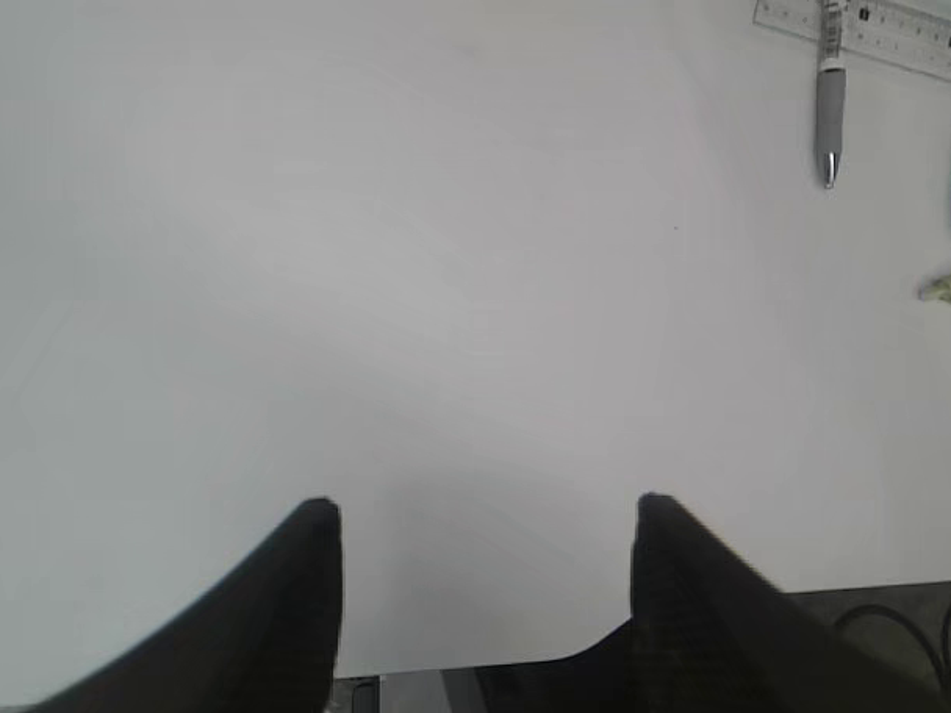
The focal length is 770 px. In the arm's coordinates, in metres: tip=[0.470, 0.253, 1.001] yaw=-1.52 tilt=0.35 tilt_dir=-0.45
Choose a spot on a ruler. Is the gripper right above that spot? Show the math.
Ruler: at (897, 35)
Where the gripper would land: (393, 387)
Gap right in the image ≈ 0.245 m
Gap up in the image ≈ 0.171 m
Image right, in the arm's axes = (cos(yaw), sin(yaw)) = (cos(-1.52), sin(-1.52)) = (0.051, -0.999)
Image up, in the arm's axes = (-sin(yaw), cos(yaw)) = (0.999, 0.051)
Move = gap right × image right + gap up × image up = 0.245 × (0.051, -0.999) + 0.171 × (0.999, 0.051) = (0.183, -0.236) m
Target = tip + move = (0.470, 0.253) + (0.183, -0.236) = (0.653, 0.017) m
Distance to move = √(0.183² + (-0.236)²) = 0.299 m
Lined up (within 0.02 m)? 0.299 ≥ 0.02, so no
